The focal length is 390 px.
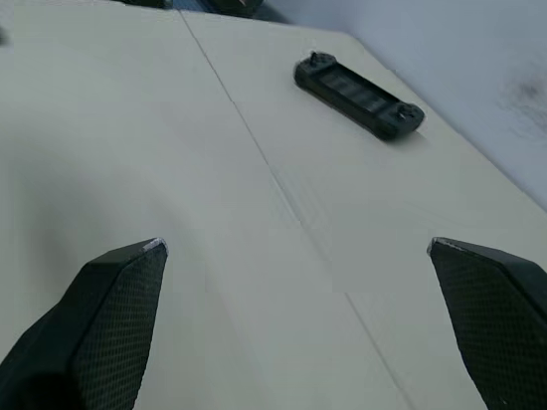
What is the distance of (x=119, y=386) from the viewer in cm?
6.9

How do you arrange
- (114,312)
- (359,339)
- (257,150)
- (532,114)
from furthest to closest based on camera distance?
(532,114) > (257,150) > (359,339) > (114,312)

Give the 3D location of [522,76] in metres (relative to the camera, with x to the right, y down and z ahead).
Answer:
(0.379, -0.196, 0.592)

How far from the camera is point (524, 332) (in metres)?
0.07

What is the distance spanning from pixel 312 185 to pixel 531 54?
42.2cm

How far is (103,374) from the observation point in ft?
0.21

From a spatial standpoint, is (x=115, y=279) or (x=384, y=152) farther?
(x=384, y=152)

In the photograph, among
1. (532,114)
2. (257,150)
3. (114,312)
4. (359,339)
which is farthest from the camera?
(532,114)

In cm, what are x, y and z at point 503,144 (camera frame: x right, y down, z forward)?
(36.9, -9.6, 62.3)

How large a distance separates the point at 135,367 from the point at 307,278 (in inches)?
10.63

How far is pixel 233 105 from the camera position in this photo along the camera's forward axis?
1.686ft

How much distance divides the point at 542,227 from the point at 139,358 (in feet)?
2.02

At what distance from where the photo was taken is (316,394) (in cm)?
26.9

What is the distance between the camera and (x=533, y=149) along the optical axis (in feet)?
1.92

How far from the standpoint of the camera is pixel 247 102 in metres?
0.53

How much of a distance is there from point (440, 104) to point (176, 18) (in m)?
0.50

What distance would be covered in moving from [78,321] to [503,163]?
2.290 feet

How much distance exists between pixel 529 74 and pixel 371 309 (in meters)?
0.48

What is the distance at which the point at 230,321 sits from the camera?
0.28m

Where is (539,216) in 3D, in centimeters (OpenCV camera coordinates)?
(38.4, 1.7, 55.9)

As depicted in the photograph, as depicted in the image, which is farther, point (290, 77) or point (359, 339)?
point (290, 77)

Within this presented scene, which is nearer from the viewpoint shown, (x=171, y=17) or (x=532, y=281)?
(x=532, y=281)

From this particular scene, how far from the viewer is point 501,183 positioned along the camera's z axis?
0.59 m
